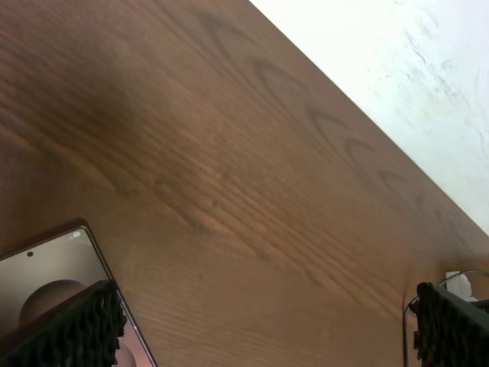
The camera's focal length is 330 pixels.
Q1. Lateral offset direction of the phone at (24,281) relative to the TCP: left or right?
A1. Hmm, left.

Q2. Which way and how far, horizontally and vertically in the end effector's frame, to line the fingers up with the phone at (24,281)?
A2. It's 0.169 m to the left and 0.083 m down.

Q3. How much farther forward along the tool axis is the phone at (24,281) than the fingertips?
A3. The phone at (24,281): 0.097 m.

